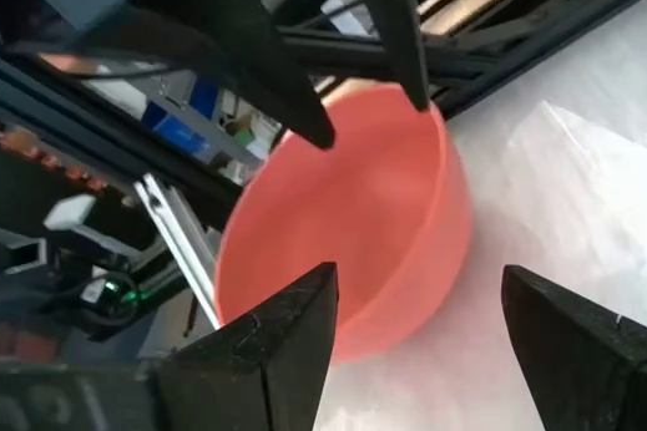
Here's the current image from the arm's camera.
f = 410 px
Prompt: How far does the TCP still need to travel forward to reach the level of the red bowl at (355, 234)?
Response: 14.3 cm.

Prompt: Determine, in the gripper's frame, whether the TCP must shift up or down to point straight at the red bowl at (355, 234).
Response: Down.

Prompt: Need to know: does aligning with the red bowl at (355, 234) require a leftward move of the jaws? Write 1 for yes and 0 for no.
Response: 1

